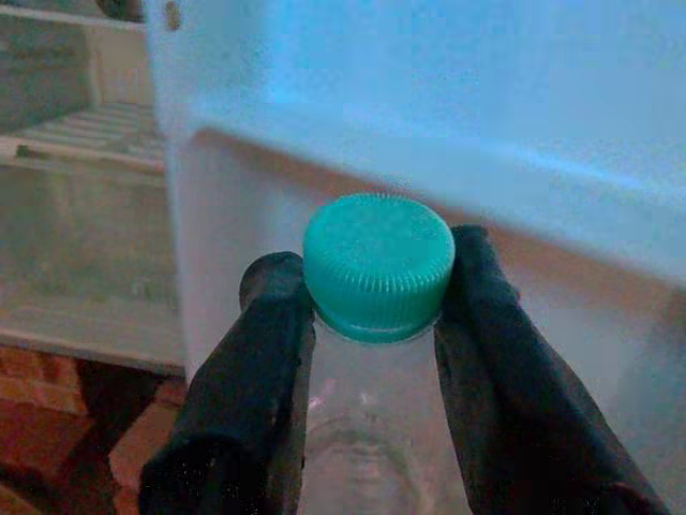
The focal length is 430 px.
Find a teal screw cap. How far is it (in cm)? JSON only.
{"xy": [377, 265], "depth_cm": 7.7}
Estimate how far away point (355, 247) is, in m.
0.080
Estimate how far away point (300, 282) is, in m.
0.084
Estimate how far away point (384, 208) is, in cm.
8.9
